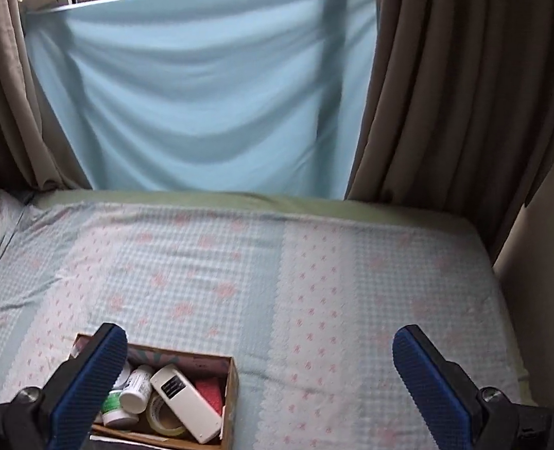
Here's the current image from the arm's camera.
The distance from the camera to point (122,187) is 1257 mm.
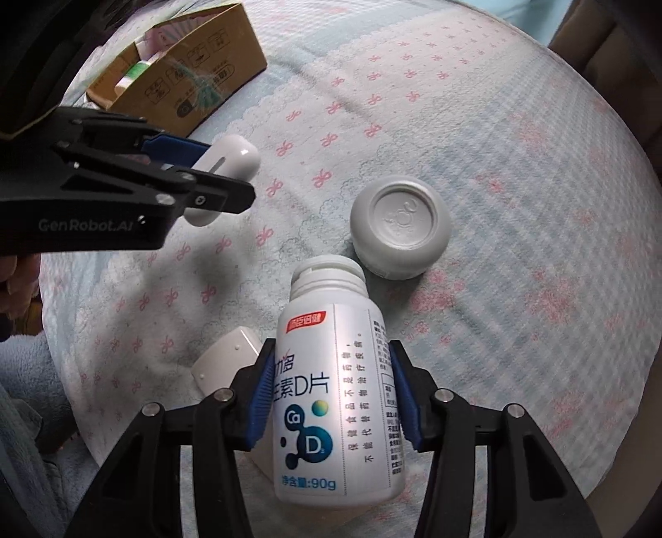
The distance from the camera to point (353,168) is 164 mm.
